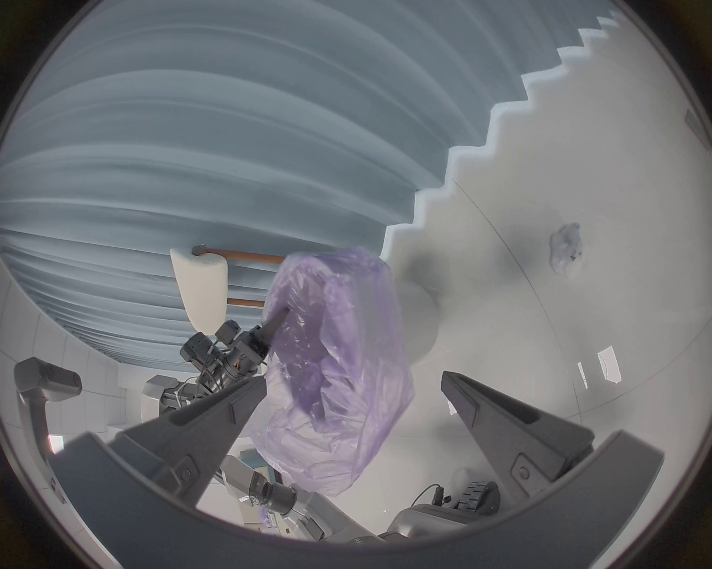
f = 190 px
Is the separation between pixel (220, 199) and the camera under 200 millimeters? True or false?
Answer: false
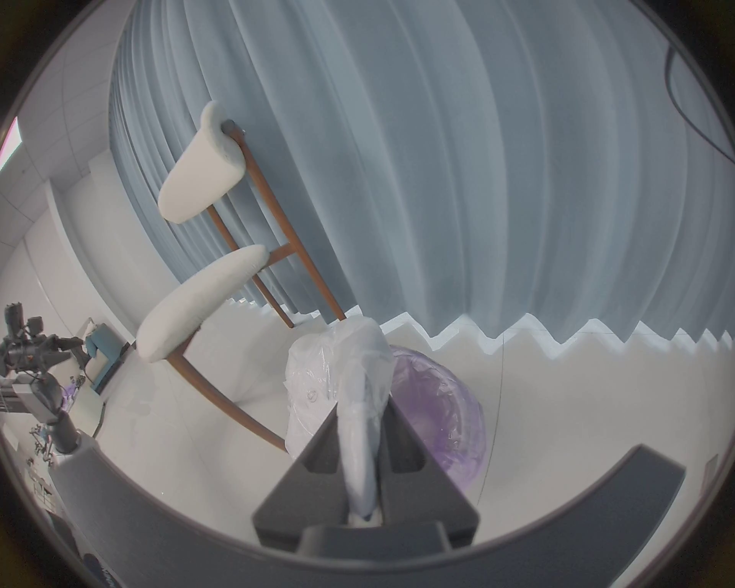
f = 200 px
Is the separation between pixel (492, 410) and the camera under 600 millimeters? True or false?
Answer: true
